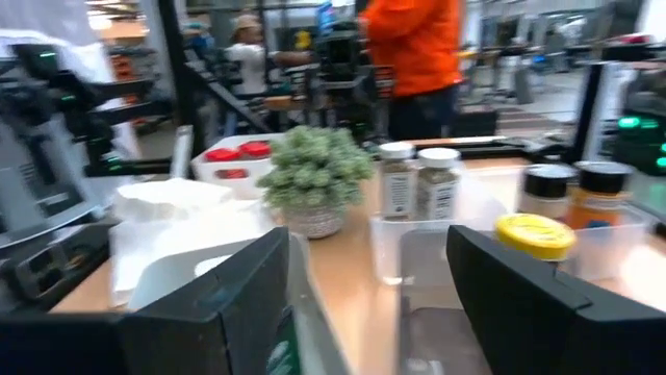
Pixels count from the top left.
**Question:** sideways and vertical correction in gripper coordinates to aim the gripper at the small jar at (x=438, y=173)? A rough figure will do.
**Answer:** Right 12 cm, then down 8 cm

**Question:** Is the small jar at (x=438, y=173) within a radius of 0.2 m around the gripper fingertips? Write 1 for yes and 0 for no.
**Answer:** 0

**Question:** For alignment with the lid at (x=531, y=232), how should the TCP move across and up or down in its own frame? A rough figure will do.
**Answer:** Right 13 cm, then down 6 cm

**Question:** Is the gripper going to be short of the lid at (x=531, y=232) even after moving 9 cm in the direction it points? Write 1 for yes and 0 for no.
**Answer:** 1

